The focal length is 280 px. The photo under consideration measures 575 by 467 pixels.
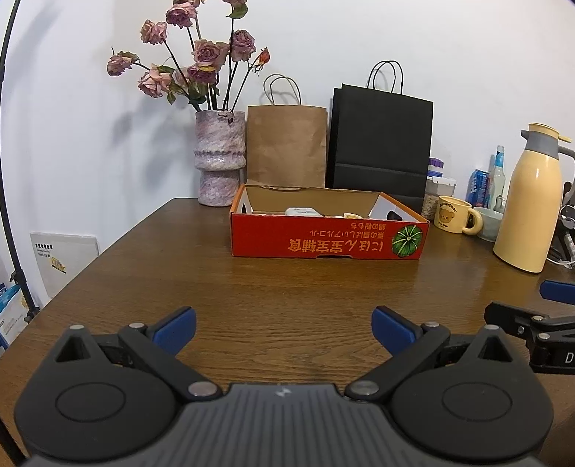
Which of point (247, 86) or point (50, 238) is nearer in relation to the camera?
point (247, 86)

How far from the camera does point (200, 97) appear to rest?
0.579 metres

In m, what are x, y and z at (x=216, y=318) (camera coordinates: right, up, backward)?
(-0.077, -0.092, -0.283)

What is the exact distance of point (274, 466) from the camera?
1.39 inches

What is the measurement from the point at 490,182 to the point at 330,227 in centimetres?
70.3

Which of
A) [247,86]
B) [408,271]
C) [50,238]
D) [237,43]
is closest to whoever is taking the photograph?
[408,271]

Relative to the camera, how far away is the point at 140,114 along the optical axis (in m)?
0.690

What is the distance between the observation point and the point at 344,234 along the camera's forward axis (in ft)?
1.383

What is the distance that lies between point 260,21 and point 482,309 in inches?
32.98

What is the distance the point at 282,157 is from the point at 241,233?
340 mm

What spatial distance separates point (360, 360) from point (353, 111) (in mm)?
565

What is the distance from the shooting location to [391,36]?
61.5cm

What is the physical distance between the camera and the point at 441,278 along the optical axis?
1.293 feet

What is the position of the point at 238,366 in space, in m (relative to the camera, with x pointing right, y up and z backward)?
(-0.043, -0.117, -0.220)

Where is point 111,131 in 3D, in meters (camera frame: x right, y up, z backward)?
(-0.555, 0.328, -0.700)

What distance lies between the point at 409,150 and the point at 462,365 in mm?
675

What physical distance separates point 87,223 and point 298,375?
3.125 feet

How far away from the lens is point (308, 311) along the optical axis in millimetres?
306

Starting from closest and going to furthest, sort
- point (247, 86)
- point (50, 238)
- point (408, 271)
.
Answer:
point (408, 271) → point (247, 86) → point (50, 238)

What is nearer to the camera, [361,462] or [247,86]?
[361,462]

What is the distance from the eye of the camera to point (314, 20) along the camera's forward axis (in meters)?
0.604

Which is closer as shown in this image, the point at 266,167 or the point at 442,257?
the point at 442,257

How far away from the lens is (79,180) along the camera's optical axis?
0.749 metres
